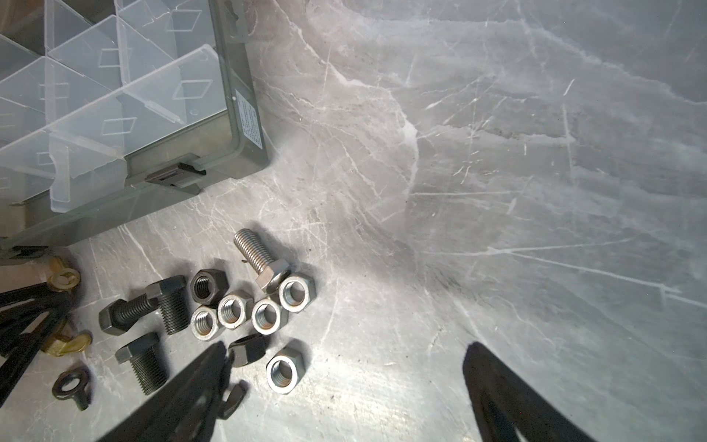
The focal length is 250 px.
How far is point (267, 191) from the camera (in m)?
0.204
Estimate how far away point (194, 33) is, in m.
0.214
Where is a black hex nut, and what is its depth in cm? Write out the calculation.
Position in the image: (210, 281)
Edges: (190, 281), (226, 291)
Apparent span = √((226 − 190)² + (291 − 281)²) = 37 px
Real span ≈ 2.8 cm
Depth = focal length × real span ÷ apparent span = 250 × 2.8 ÷ 37 = 18.9 cm
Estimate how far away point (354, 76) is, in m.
0.200
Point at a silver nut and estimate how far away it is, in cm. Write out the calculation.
Position in the image: (285, 365)
Edges: (271, 359), (298, 381)
Apparent span = √((298 − 271)² + (381 − 359)²) = 35 px
Real span ≈ 2.4 cm
Depth = focal length × real span ÷ apparent span = 250 × 2.4 ÷ 35 = 17.1 cm
